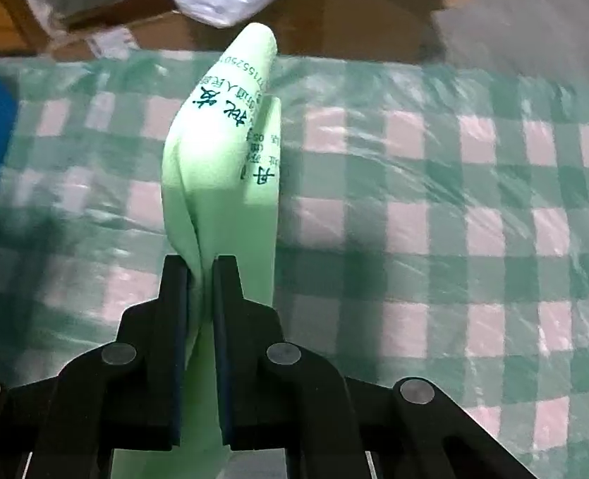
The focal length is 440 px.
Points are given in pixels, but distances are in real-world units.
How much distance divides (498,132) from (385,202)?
4.36 inches

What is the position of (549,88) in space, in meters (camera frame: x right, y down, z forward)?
(0.223, -0.111, 0.307)

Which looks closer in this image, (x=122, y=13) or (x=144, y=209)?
(x=144, y=209)

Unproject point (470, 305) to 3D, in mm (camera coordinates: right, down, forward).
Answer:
(122, 49, 283)

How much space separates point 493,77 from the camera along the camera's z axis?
1.010 ft

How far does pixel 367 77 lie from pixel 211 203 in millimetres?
231

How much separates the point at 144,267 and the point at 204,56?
0.555 feet

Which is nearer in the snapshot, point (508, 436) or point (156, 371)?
point (156, 371)

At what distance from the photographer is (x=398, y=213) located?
0.300 m

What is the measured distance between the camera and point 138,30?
2.047ft

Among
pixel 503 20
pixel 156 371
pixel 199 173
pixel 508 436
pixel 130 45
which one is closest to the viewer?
pixel 156 371

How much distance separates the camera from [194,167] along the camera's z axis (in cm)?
11.9

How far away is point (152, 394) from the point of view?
7.3 cm

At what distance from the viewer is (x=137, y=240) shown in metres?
0.278

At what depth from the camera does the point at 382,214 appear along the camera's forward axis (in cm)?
29.9

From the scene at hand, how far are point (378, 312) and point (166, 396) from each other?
222 millimetres

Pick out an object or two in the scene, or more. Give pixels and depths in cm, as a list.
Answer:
- worktop [496,213]: 29.9 cm
- light green folded cloth [228,171]: 12.4 cm

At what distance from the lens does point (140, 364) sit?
77mm
